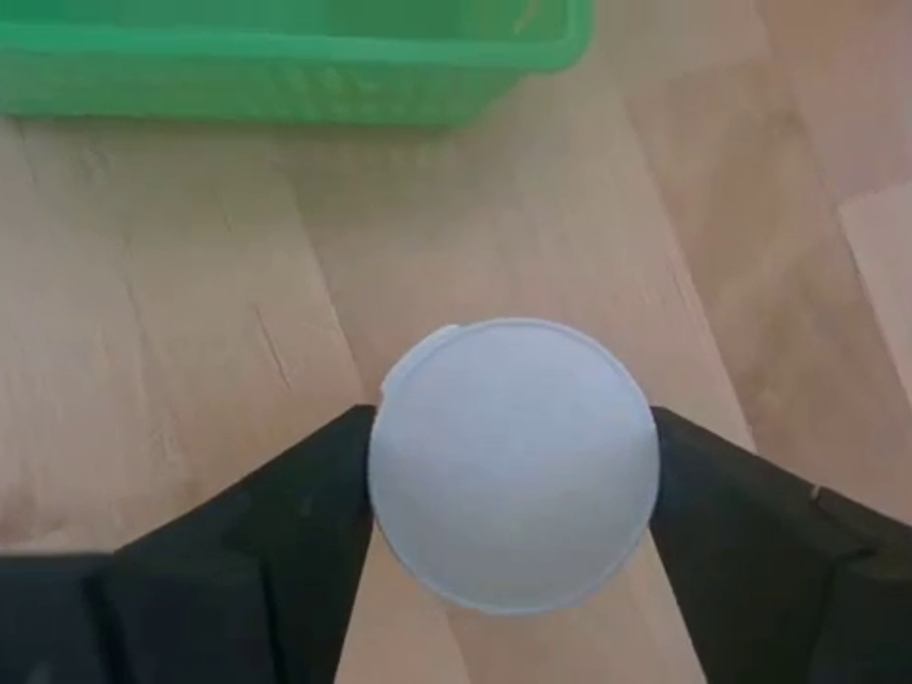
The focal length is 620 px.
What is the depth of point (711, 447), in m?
0.086
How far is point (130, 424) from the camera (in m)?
0.149
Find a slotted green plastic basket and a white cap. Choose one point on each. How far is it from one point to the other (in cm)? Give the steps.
Slotted green plastic basket: pixel (268, 59), depth ~ 10.6 cm
White cap: pixel (513, 455), depth ~ 9.1 cm
Gap in the image plane ~ 7.7 cm
Depth gap = 10.6 - 9.1 = 1.5 cm
Total distance = sqrt(gap in the image plane**2 + depth gap**2) = sqrt(7.7**2 + 1.5**2) = 7.8 cm
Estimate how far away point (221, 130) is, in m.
0.156
